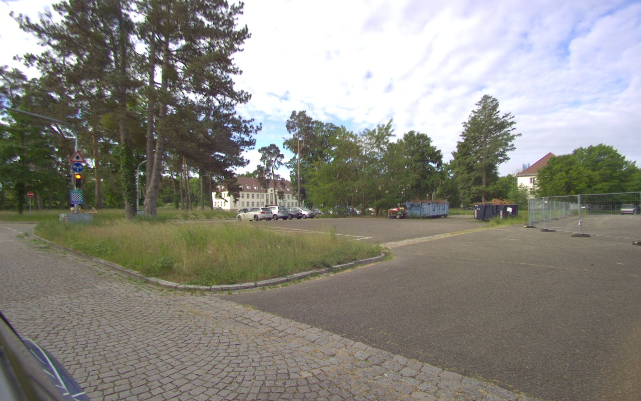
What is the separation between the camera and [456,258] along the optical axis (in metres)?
9.55

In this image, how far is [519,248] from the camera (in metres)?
11.5

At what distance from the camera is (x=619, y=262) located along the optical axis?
28.4 ft

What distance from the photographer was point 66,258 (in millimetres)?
10709

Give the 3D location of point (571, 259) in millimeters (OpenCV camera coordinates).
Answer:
(7011, 1589, 9142)

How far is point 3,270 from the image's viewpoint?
814cm

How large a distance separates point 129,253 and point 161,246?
162 centimetres

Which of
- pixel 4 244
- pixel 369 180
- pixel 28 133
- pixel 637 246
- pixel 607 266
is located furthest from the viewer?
pixel 28 133

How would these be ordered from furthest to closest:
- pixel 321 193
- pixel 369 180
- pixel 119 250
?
pixel 321 193 > pixel 369 180 > pixel 119 250

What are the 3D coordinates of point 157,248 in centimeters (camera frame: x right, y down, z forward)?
(-420, 125, 882)

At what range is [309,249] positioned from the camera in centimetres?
938

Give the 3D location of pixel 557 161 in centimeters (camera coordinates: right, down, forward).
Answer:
(4738, -730, 6538)

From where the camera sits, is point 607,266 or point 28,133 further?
point 28,133

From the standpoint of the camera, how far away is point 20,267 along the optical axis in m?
8.46

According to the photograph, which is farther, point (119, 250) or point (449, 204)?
point (449, 204)

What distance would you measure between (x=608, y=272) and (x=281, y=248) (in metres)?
7.63

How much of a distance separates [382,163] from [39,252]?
94.2 feet

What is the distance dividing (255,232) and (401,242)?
23.8 ft

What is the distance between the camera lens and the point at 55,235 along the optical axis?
15.9 meters

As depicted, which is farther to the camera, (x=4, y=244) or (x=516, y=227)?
(x=516, y=227)

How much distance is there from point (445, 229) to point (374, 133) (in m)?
17.4

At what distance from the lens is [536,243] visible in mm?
13093

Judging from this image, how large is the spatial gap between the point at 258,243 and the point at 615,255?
33.2 feet
